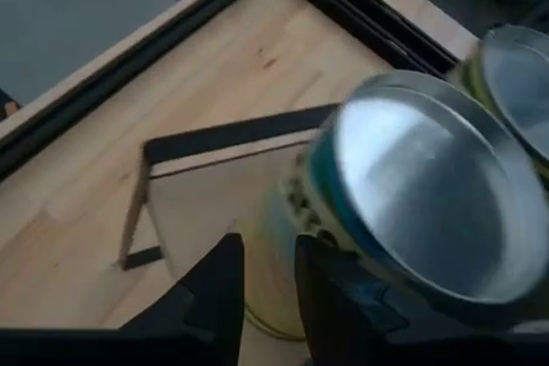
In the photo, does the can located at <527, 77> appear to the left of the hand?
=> nope
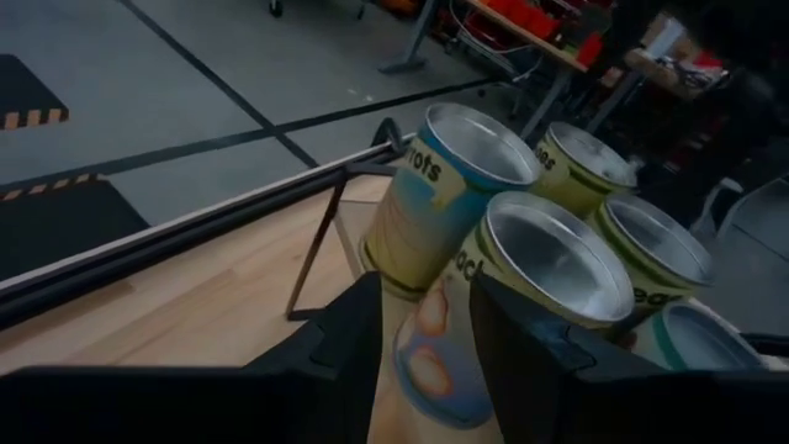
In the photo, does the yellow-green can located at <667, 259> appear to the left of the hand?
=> nope
